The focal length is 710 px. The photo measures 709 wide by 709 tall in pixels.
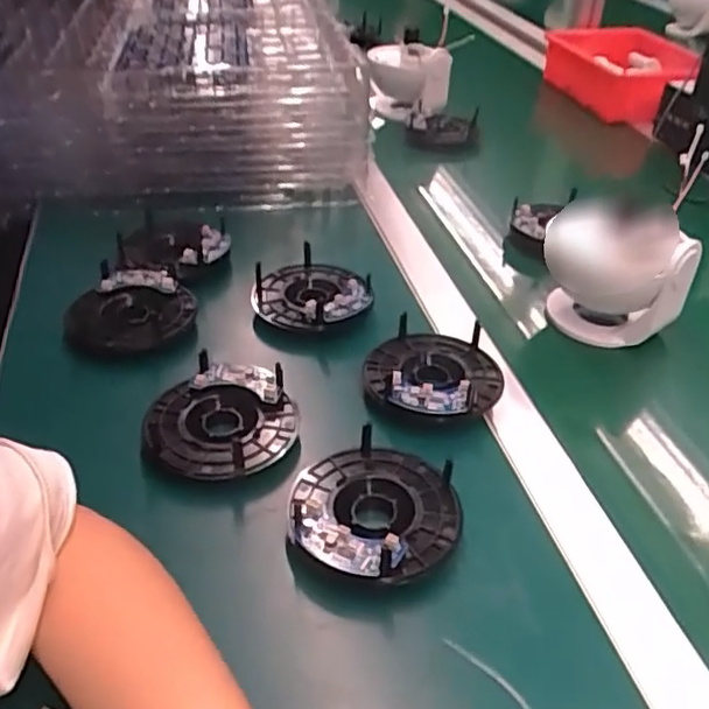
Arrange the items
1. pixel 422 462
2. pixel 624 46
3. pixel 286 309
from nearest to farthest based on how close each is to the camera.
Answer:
pixel 422 462, pixel 286 309, pixel 624 46

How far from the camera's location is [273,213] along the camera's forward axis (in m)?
0.779

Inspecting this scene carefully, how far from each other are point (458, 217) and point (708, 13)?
1323 millimetres

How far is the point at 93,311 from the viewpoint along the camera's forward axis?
58.8cm

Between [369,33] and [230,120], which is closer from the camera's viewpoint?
[230,120]

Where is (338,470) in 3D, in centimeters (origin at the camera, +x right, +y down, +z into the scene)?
(-1.0, 7.3, 44.9)

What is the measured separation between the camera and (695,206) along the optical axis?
0.838 m

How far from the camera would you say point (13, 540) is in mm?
298

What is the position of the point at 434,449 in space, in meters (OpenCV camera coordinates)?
(0.054, 0.064, 0.477)

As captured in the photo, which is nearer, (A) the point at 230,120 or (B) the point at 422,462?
(B) the point at 422,462

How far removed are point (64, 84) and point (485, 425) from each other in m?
0.538

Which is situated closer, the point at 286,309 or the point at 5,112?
the point at 286,309

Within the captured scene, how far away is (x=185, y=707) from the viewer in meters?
0.269

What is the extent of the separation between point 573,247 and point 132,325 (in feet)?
1.206

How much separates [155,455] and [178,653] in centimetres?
18.8

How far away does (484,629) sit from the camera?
380 mm

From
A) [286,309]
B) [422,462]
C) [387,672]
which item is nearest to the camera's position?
[387,672]

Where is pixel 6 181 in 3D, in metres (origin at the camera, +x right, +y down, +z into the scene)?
(-0.356, -0.177, 0.728)

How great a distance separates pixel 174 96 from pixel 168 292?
24.6 cm

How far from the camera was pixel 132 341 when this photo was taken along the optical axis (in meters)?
0.554

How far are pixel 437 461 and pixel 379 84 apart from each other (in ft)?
2.379

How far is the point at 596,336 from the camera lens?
0.607 m

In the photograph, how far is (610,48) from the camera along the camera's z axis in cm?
125.4
